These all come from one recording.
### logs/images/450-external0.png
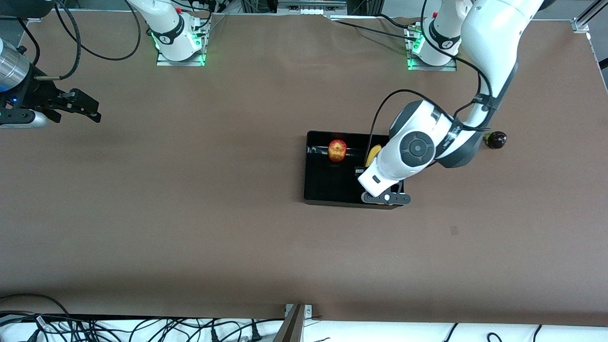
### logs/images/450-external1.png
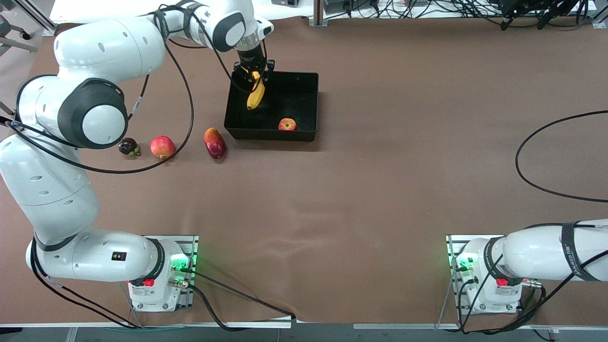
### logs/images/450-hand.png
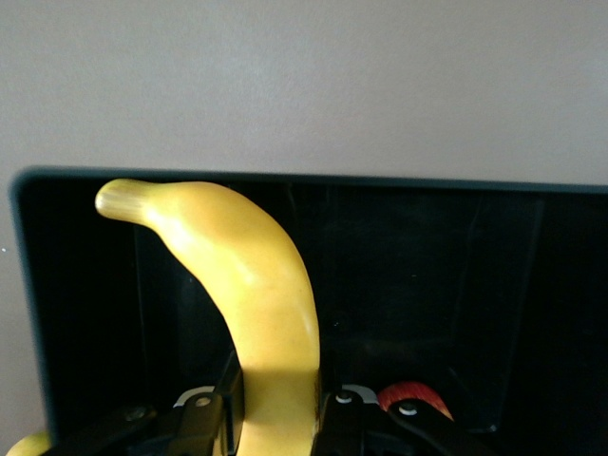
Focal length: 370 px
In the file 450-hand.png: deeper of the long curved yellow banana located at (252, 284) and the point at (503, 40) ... point at (503, 40)
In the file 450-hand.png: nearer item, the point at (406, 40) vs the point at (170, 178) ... point at (170, 178)
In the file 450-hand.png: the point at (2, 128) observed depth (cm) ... 24.4
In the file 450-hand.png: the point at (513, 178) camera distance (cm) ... 27.6
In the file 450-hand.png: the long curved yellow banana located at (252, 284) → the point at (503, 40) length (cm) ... 24.6
